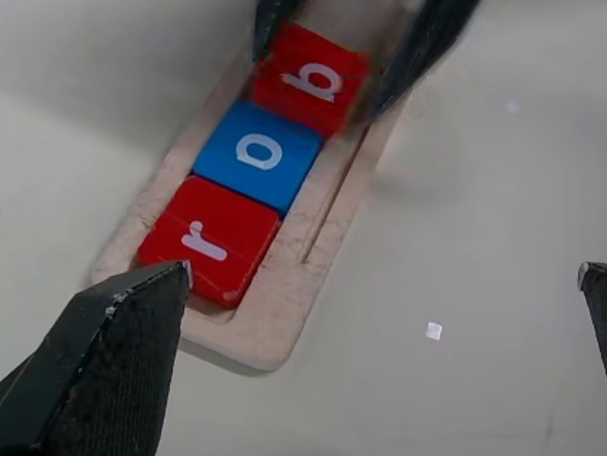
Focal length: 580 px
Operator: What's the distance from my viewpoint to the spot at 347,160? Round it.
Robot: 7 inches
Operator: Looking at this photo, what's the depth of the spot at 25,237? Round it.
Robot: 6 inches
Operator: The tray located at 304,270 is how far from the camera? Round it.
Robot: 6 inches
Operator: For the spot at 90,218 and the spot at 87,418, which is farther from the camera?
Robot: The spot at 90,218
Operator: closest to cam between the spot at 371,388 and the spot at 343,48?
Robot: The spot at 371,388
